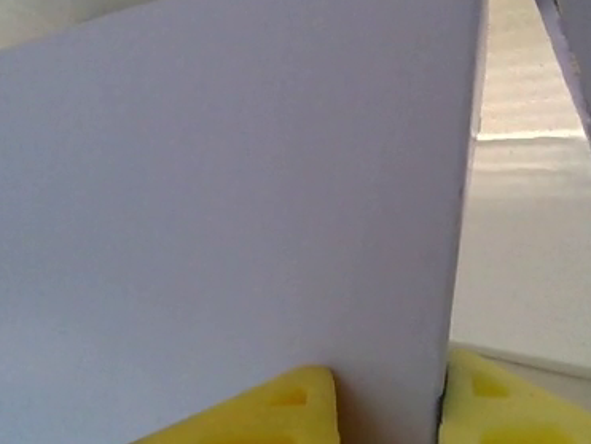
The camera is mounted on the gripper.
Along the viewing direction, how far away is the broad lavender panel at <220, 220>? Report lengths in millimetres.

129 mm

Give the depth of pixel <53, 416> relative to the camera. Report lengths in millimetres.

178 mm

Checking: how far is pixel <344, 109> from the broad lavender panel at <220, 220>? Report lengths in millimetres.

38 mm

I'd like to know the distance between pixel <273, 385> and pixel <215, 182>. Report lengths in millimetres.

56 mm

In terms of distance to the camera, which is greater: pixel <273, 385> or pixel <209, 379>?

Pixel <209, 379>

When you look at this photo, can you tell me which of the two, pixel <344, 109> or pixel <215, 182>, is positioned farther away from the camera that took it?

Pixel <215, 182>

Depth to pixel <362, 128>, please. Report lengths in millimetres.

102 mm

